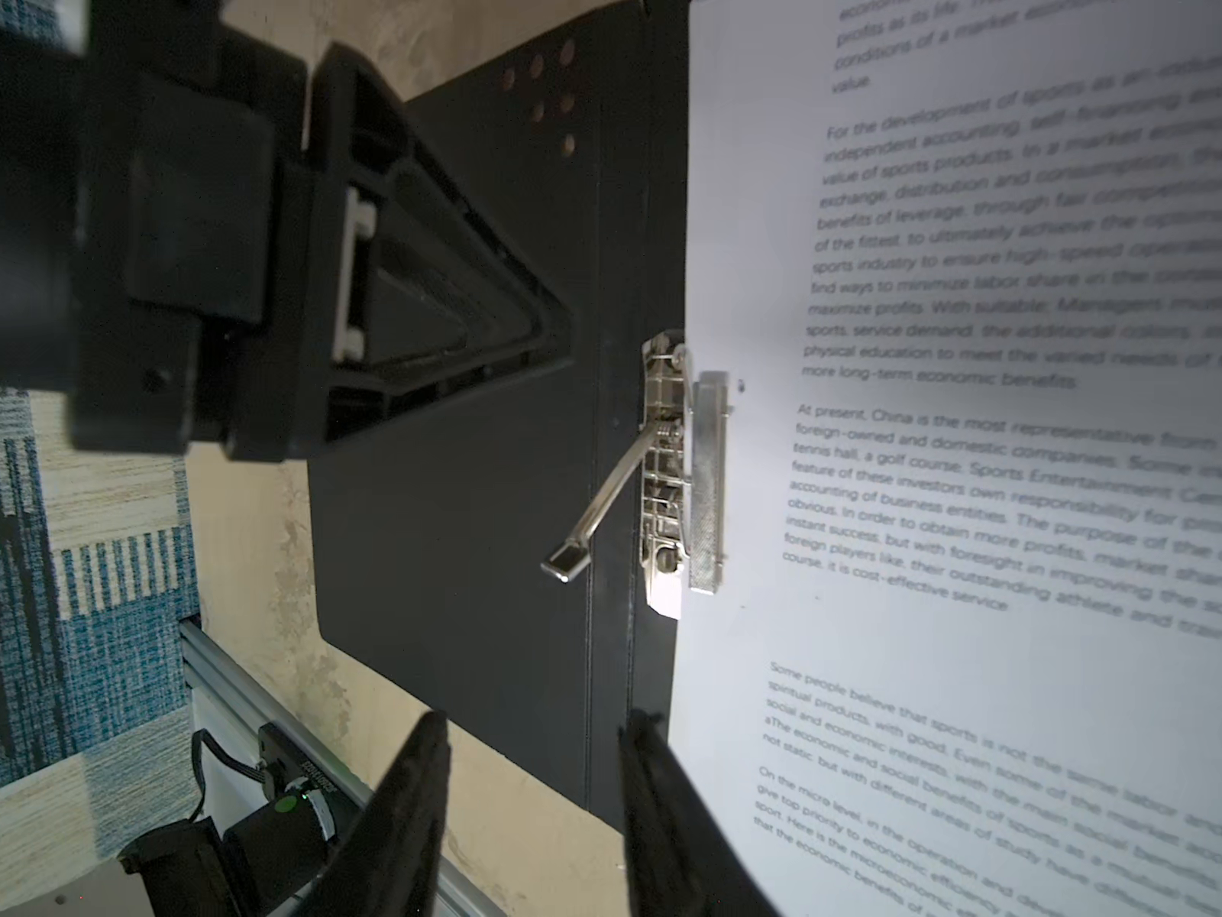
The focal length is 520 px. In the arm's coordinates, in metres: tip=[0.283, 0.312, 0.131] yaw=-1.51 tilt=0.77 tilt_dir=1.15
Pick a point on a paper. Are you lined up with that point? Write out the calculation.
Paper: at (973, 708)
Going straight down, the gripper lands at: (742, 570)
Offset right in the image: about 0.065 m
Offset up in the image: about -0.024 m
Image right, in the arm's axes = (cos(yaw), sin(yaw)) = (cos(-1.51), sin(-1.51)) = (0.061, -0.998)
Image up, in the arm's axes = (-sin(yaw), cos(yaw)) = (0.998, 0.061)
Move = offset right * image right + offset up * image up = 0.065 * (0.061, -0.998) + (-0.024) * (0.998, 0.061) = (-0.020, -0.066) m
Target = tip + move = (0.283, 0.312) + (-0.020, -0.066) = (0.263, 0.246) m
Length of the move = sqrt((-0.020)^2 + (-0.066)^2) = 0.069 m
Lined up (within 0.02 m)? 0.069 >= 0.02, so no
